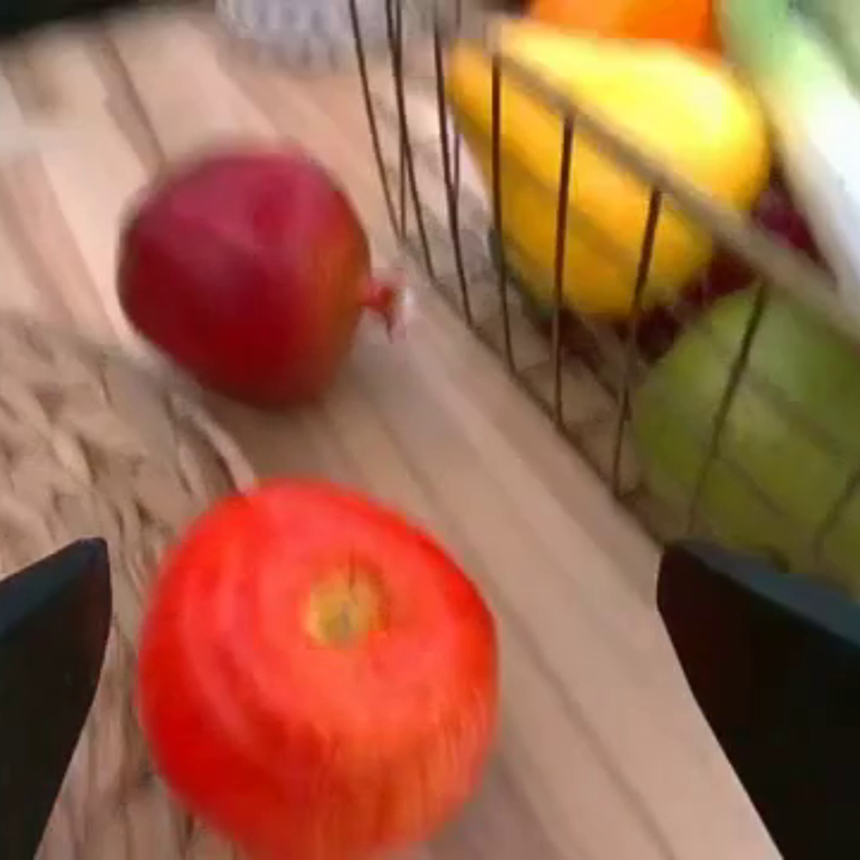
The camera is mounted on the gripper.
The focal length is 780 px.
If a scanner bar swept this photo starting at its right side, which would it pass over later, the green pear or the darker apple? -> the darker apple
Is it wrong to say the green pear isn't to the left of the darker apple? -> no
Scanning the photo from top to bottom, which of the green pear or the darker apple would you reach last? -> the green pear
